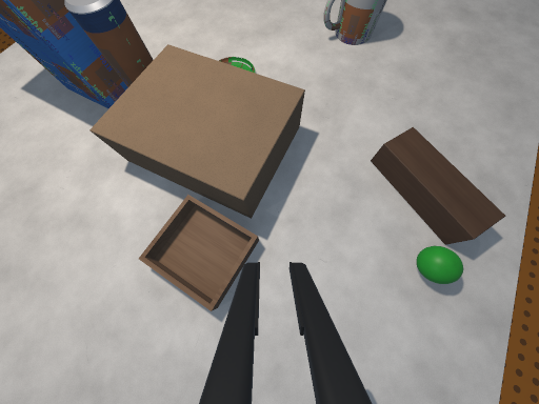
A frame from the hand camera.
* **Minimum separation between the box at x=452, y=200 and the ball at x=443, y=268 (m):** 0.017
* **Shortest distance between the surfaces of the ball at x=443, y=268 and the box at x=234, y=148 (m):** 0.192
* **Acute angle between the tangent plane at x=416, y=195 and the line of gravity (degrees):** 0
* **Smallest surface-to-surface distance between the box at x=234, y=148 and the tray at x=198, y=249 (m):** 0.011
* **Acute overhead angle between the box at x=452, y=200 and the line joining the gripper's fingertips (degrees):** 59
